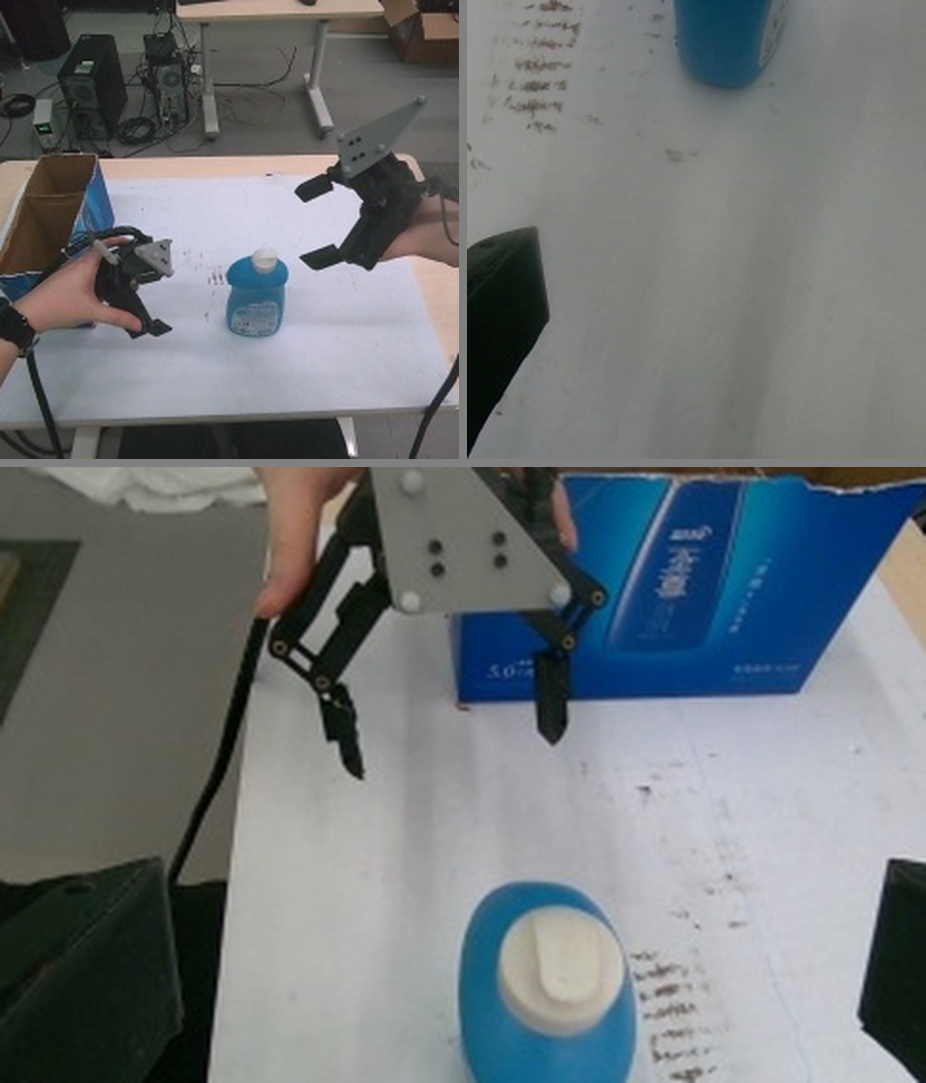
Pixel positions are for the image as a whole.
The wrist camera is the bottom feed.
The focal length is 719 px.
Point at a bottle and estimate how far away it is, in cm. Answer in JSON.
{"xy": [545, 1058], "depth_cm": 19.2}
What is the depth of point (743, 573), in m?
0.416
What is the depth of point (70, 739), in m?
1.313
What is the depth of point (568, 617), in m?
0.317
